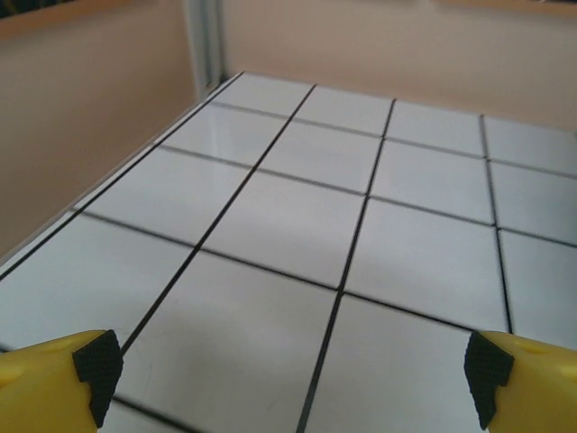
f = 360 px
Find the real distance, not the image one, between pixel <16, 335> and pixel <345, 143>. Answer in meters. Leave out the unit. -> 0.292
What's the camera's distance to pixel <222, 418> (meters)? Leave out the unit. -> 0.165
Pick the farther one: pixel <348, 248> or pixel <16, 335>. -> pixel <348, 248>
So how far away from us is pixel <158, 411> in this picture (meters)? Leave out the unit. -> 0.166
